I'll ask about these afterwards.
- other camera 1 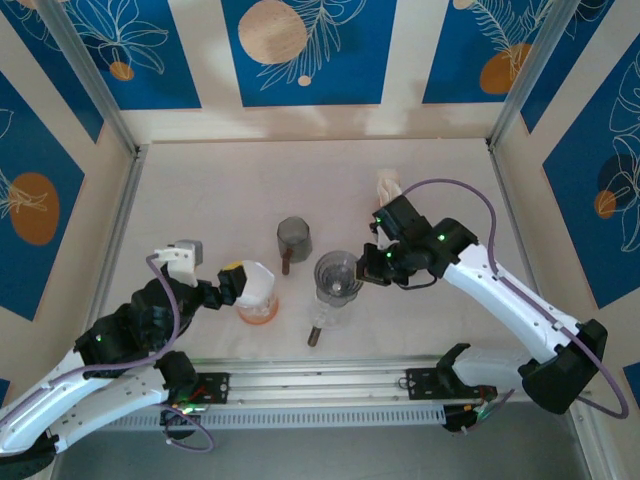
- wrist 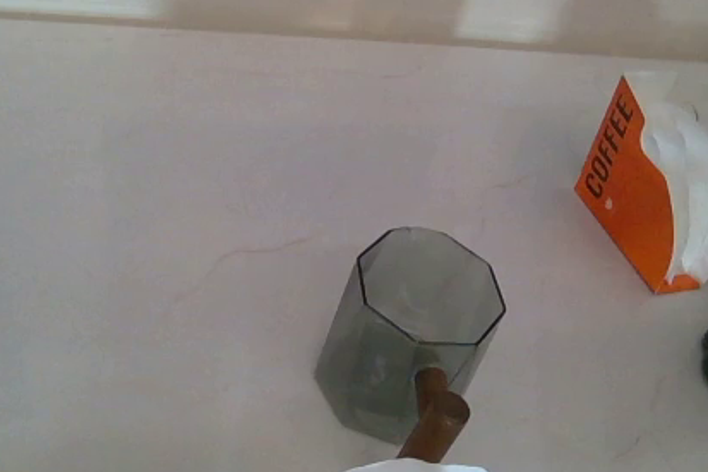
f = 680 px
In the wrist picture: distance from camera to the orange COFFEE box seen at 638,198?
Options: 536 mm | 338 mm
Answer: 536 mm
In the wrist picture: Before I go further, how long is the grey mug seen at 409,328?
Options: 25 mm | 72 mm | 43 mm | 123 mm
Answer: 123 mm
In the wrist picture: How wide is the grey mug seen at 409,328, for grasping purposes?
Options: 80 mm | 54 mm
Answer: 80 mm
